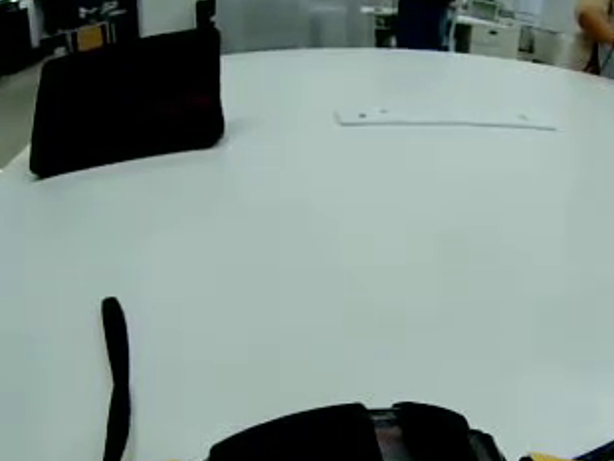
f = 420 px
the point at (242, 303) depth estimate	23.4 cm.
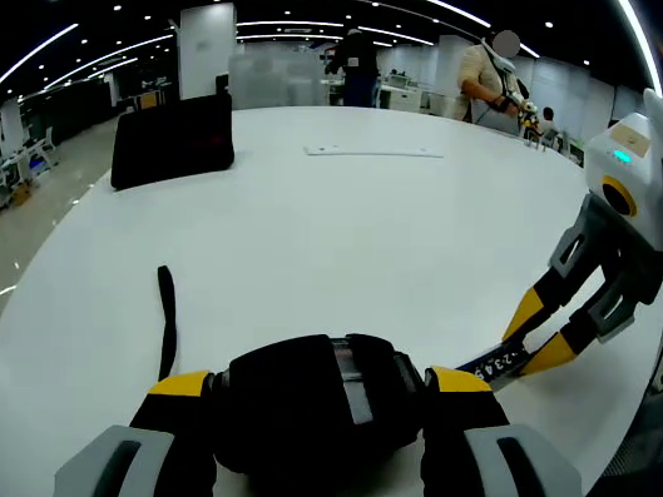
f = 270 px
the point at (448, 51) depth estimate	453.5 cm.
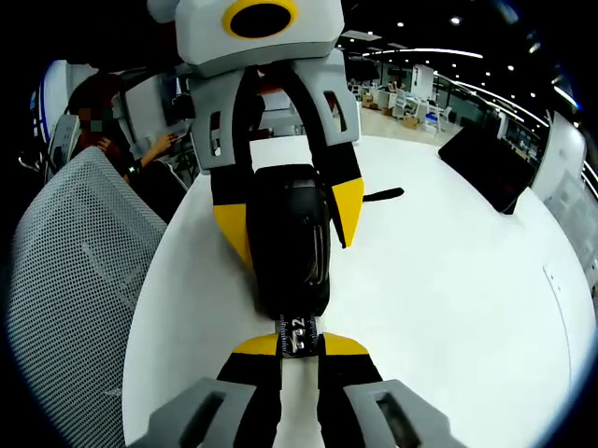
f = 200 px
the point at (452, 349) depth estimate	10.4 cm.
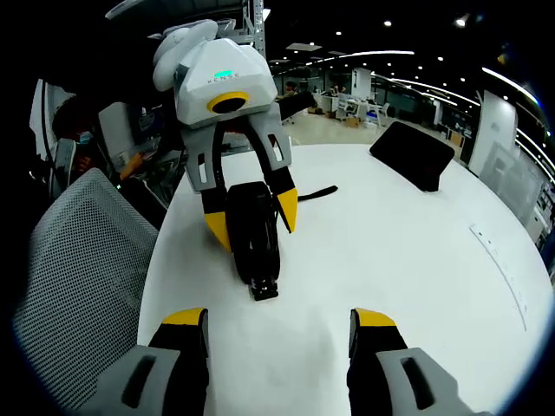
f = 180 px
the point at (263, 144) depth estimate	16.0 cm.
